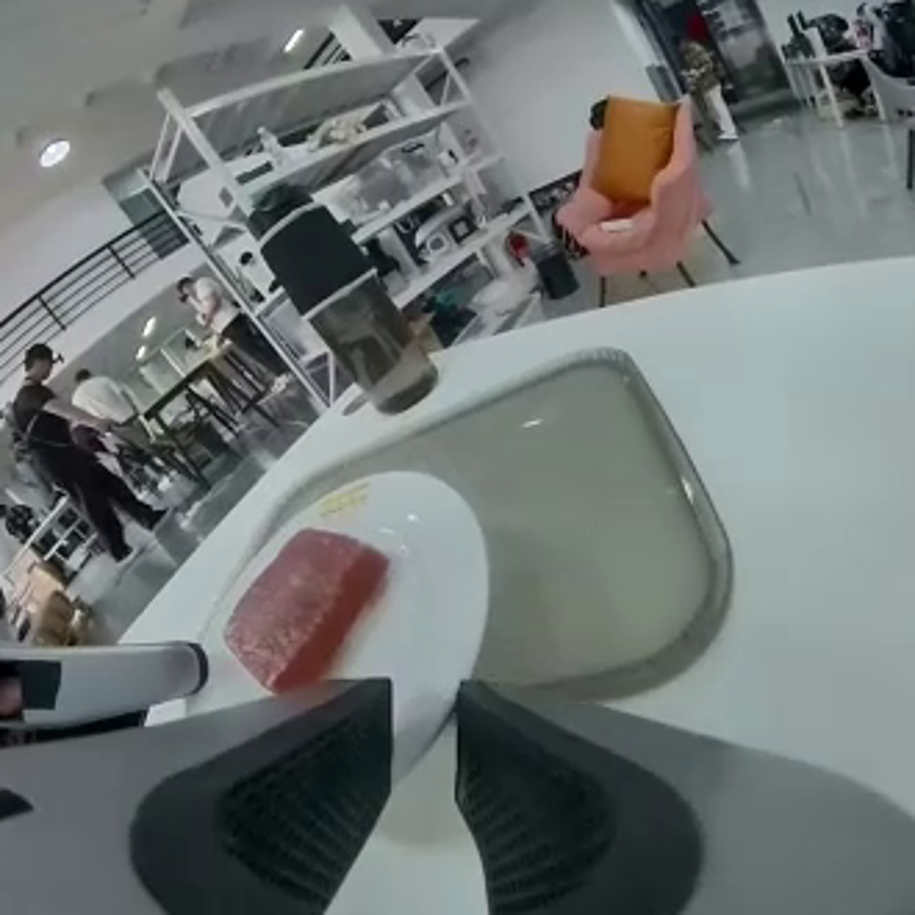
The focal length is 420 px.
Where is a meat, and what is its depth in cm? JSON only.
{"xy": [306, 605], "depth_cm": 13.8}
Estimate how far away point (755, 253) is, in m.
1.72
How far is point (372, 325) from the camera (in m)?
0.40
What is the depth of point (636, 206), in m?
1.75
